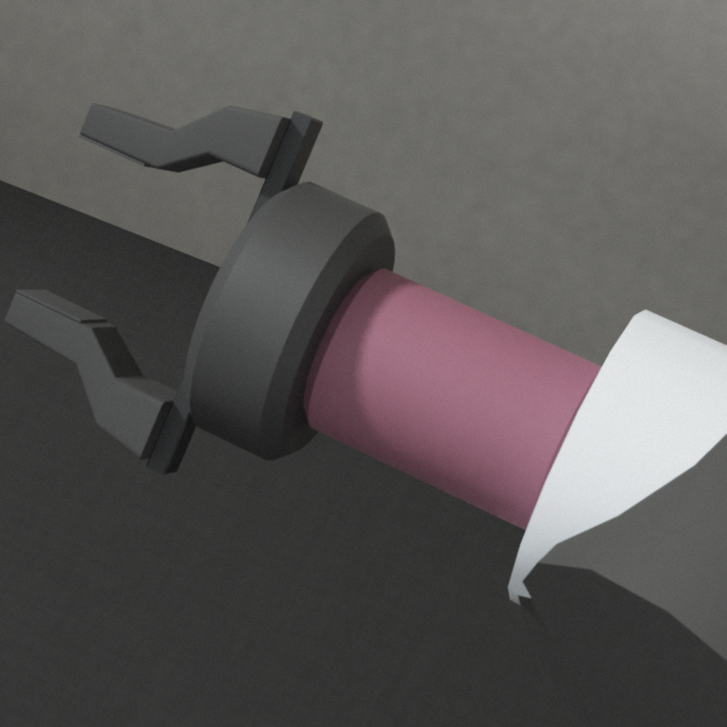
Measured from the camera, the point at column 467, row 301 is 0.726 m away.
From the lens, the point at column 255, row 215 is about 0.513 m away.
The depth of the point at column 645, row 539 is 0.458 m.
